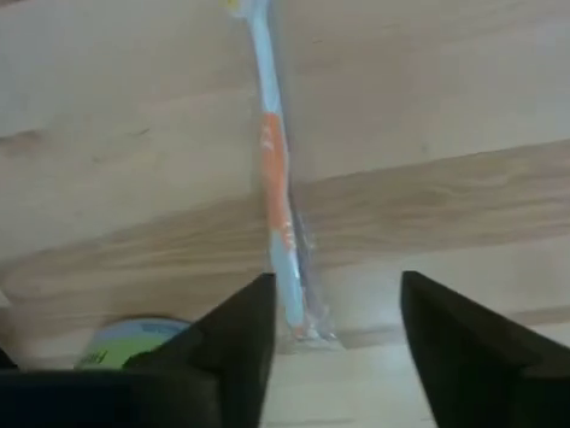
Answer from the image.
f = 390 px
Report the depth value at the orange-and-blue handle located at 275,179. 6.5 in, roughly.
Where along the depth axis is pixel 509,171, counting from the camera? Pixel 509,171 sits about 6.0 in away.
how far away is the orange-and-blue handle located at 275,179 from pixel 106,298 That's roughly 4.8 in.
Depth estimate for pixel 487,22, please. About 5.0 in.
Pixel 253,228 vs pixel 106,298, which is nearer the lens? That would be pixel 253,228.
